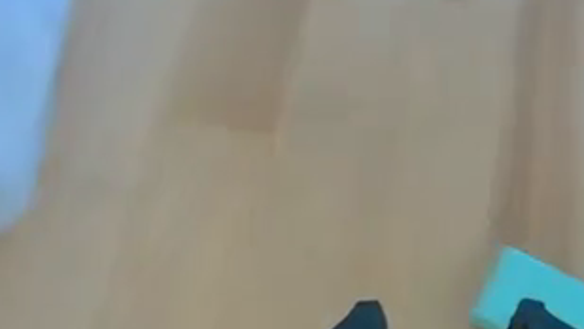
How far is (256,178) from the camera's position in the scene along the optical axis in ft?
0.84

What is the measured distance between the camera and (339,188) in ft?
0.83

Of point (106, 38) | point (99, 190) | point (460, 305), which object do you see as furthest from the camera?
point (106, 38)

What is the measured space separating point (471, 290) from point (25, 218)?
177 mm

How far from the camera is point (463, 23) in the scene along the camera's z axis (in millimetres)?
286

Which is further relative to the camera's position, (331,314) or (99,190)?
(99,190)

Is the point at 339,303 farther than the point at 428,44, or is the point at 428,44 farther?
the point at 428,44

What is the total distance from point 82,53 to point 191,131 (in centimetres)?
6.3

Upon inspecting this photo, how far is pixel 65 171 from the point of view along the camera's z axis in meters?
0.26

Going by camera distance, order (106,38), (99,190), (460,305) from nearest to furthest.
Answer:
(460,305), (99,190), (106,38)

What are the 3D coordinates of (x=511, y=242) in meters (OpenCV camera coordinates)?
(0.090, 0.032, 0.239)

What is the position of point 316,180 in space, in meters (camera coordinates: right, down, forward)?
(0.011, 0.007, 0.255)

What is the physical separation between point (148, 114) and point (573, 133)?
184 millimetres

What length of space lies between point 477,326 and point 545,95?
0.368 feet

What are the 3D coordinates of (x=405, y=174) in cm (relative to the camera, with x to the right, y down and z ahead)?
(4.8, 0.4, 25.4)

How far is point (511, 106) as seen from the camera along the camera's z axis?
0.27 metres

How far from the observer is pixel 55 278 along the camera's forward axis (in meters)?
0.24

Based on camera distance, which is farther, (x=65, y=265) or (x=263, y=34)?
(x=263, y=34)

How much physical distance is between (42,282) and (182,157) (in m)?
0.07

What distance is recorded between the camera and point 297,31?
0.29 meters

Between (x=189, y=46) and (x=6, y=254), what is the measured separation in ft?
0.37

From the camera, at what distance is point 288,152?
0.856 ft

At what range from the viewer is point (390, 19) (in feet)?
0.95
